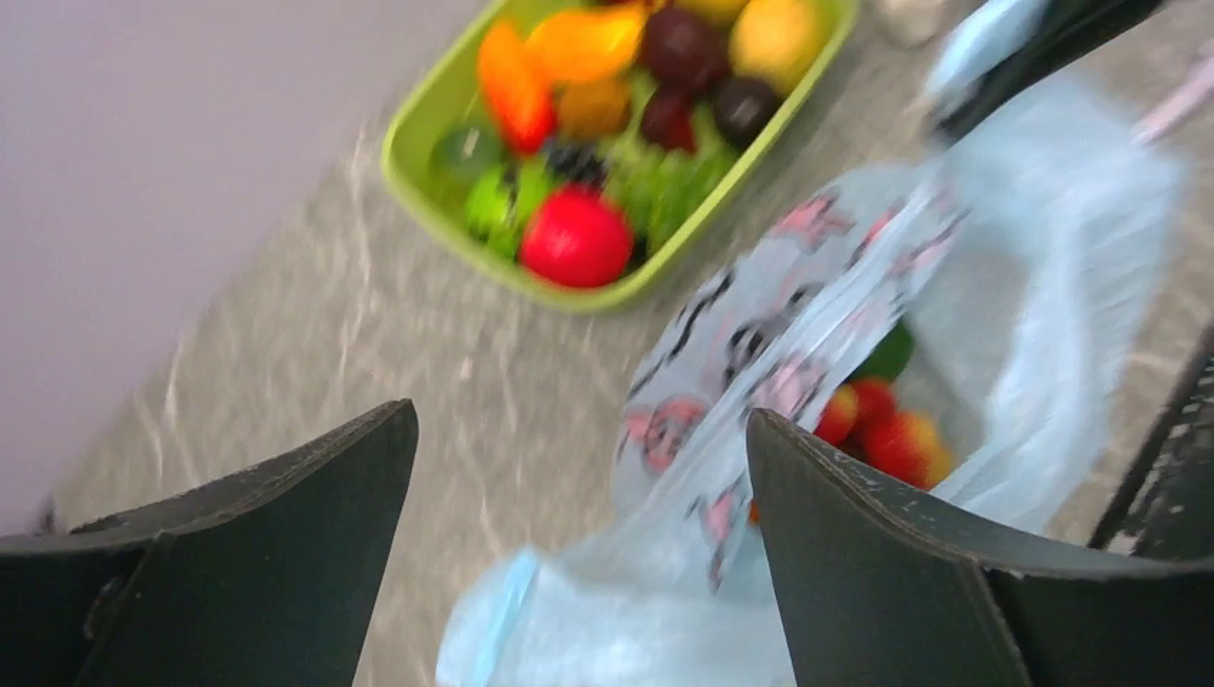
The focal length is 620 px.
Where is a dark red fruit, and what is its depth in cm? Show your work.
Location: (667, 129)
Edges: (641, 116), (691, 123)
Size in pixels = sqrt((691 - 641)^2 + (123 - 116)^2) = 50 px
Physical size: about 4.1 cm
Distance from the camera = focal length * physical size / size in pixels = 620 * 4.1 / 50 = 50.8 cm
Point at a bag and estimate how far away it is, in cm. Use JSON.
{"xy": [1030, 213], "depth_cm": 24.2}
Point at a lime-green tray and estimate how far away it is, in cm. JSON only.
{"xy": [440, 106], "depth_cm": 54.3}
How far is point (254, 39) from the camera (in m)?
0.51
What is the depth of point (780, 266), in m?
0.35
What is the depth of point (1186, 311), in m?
0.42
